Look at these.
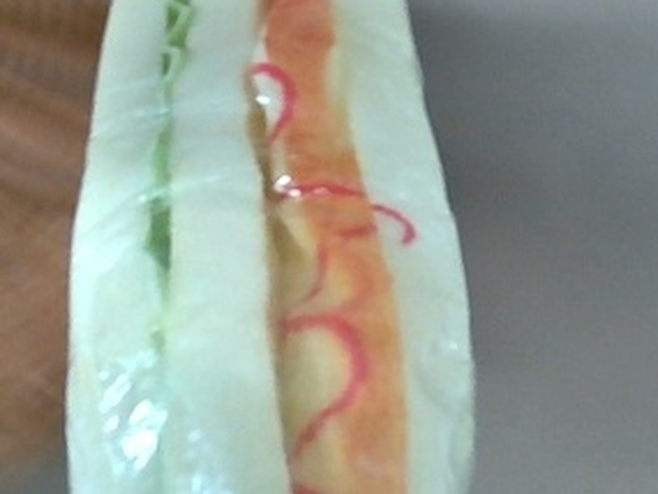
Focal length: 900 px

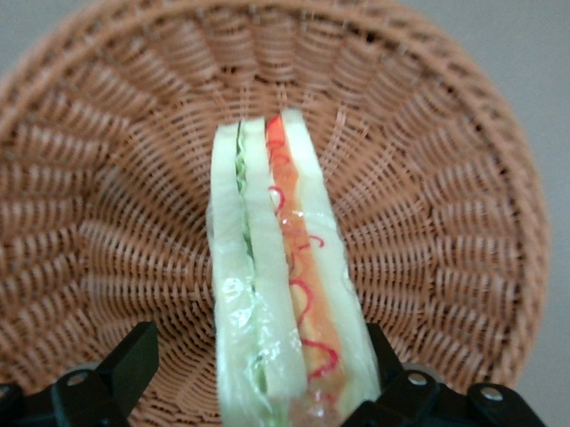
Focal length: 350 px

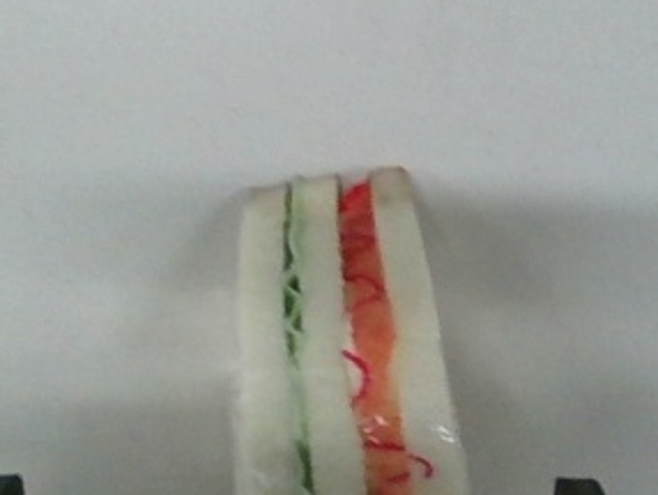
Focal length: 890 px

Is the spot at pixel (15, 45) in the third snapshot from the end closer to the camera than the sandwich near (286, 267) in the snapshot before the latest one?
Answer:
no
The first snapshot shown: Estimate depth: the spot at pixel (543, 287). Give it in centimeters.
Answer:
26.9 cm
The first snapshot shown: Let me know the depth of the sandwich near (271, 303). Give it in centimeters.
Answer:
10.7 cm
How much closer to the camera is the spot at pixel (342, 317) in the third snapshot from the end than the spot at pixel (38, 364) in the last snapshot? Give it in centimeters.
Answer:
15.6 cm
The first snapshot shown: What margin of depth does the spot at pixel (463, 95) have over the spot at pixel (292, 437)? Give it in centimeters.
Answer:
14.6 cm
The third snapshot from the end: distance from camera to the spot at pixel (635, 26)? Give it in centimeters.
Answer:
23.7 cm
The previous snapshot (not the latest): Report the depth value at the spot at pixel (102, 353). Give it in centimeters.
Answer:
21.2 cm
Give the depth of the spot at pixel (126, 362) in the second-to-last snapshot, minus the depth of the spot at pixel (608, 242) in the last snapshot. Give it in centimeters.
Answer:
-13.9 cm
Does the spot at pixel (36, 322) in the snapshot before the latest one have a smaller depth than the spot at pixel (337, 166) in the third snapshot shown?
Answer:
yes
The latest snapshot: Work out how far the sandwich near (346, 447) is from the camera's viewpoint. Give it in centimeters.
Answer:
18.4 cm
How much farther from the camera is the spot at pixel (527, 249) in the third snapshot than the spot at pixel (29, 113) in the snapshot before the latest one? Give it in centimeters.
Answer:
10.8 cm
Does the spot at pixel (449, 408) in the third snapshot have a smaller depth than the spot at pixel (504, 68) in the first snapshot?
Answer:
yes
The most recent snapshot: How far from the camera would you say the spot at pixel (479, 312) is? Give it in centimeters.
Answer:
26.3 cm
